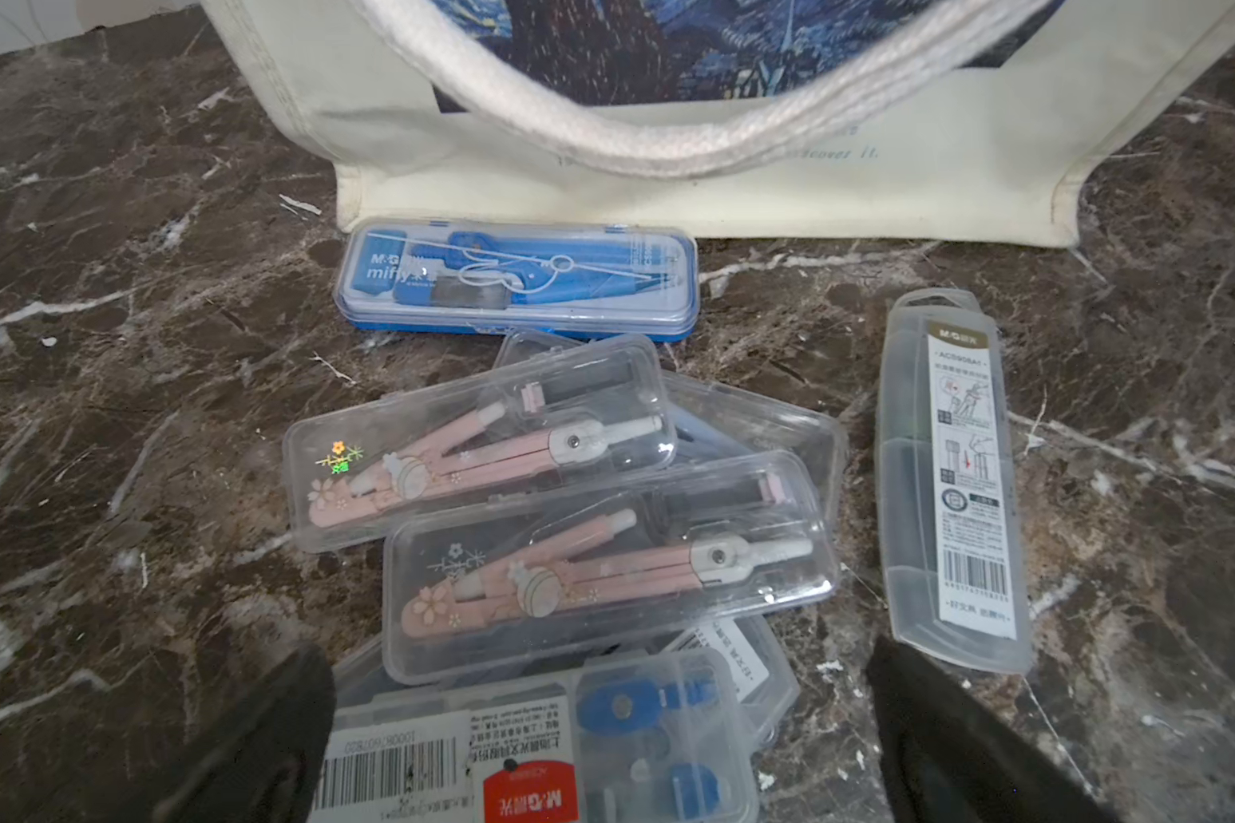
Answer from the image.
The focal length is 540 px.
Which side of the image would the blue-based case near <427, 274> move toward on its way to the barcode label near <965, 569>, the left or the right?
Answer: right
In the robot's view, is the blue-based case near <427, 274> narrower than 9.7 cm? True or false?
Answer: True
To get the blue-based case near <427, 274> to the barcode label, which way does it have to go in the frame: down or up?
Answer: down
